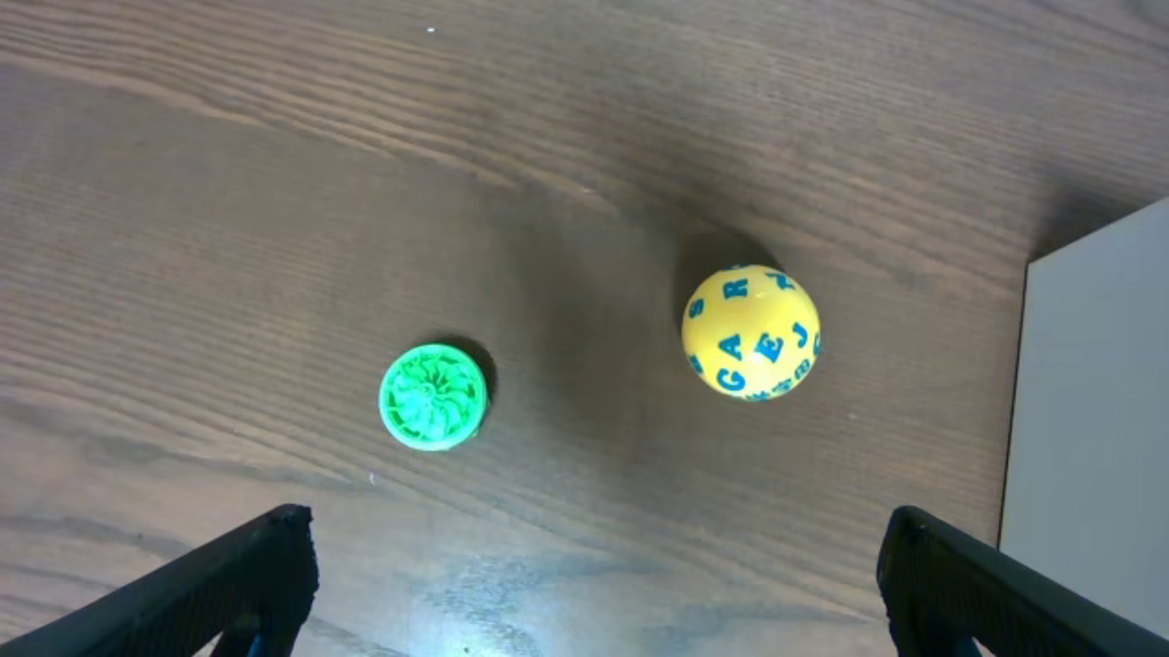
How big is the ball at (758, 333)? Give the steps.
Real size ≈ 6.2 cm
Endpoints: (682, 333), (819, 333)
Size in pixels = 819 − 682 = 137 px
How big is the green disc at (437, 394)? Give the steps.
Real size ≈ 5.2 cm
Endpoints: (383, 422), (481, 373)
Size in pixels = √((481 − 383)² + (422 − 373)²) = 110 px
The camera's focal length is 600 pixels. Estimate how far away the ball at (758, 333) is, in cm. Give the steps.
Distance from the camera = focal length × real size ÷ size in pixels = 600 × 6.2 ÷ 137 = 27.2 cm
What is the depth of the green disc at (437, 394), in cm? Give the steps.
Distance from the camera = focal length × real size ÷ size in pixels = 600 × 5.2 ÷ 110 = 28.4 cm
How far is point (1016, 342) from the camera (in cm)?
33.0
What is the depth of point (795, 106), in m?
0.36
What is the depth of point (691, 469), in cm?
30.7
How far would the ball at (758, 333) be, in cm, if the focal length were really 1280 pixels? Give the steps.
Distance from the camera = focal length × real size ÷ size in pixels = 1280 × 6.2 ÷ 137 = 57.9 cm
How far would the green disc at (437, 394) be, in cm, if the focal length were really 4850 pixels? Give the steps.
Distance from the camera = focal length × real size ÷ size in pixels = 4850 × 5.2 ÷ 110 = 229.3 cm
